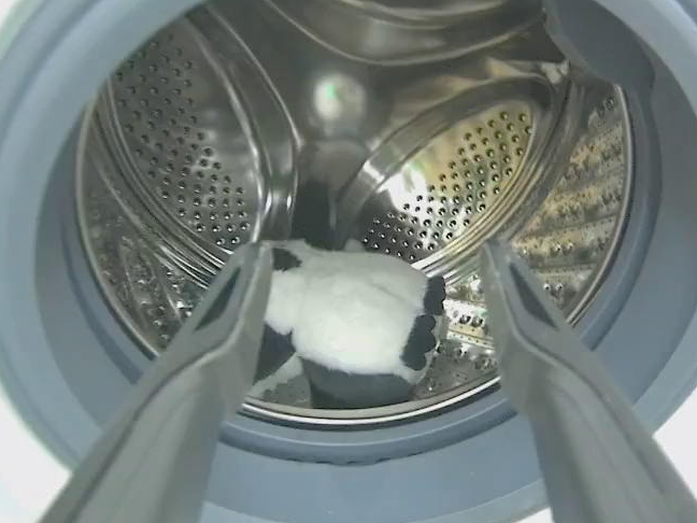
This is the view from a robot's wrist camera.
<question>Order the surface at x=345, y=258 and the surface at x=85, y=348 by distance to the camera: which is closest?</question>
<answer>The surface at x=85, y=348</answer>
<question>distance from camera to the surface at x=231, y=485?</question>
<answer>~307mm</answer>
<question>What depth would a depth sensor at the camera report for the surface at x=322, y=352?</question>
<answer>~487mm</answer>
